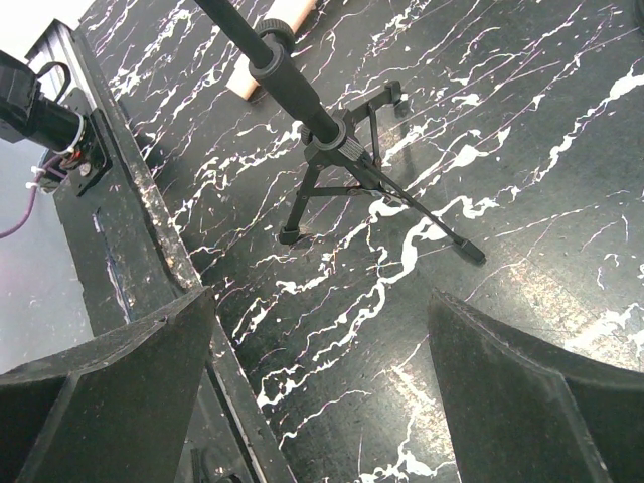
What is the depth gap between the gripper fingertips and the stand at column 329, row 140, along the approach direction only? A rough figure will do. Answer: 12 cm
